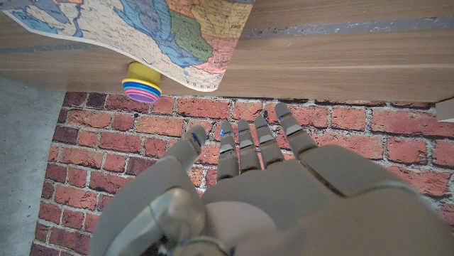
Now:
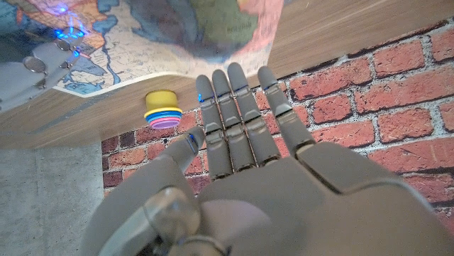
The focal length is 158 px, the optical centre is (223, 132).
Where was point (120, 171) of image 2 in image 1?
[77, 129]
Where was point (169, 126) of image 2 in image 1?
[145, 101]
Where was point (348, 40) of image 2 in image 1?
[317, 87]
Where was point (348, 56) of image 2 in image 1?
[315, 102]
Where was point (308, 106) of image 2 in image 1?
[275, 130]
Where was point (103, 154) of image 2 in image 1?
[64, 106]
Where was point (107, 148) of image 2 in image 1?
[70, 101]
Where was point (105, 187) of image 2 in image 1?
[53, 140]
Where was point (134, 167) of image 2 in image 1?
[94, 130]
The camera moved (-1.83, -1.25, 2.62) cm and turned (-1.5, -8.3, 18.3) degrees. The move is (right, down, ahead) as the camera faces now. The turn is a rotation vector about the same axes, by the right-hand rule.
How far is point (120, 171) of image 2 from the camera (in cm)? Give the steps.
Match in image 1: (77, 129)
Lens distortion: small
With the camera's turn undone = (77, 129) rotated by (1.5, 8.3, -18.3) degrees = (120, 163)
Parallax in y = 163 − 171 = -8 px, too small to triangulate
Depth ≈ 66.7 cm
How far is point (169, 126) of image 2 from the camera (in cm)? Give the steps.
Match in image 1: (145, 101)
Lens distortion: small
With the camera's turn undone = (145, 101) rotated by (1.5, 8.3, -18.3) degrees = (165, 120)
Parallax in y = 120 − 126 = -6 px, too small to triangulate
Depth ≈ 38.3 cm
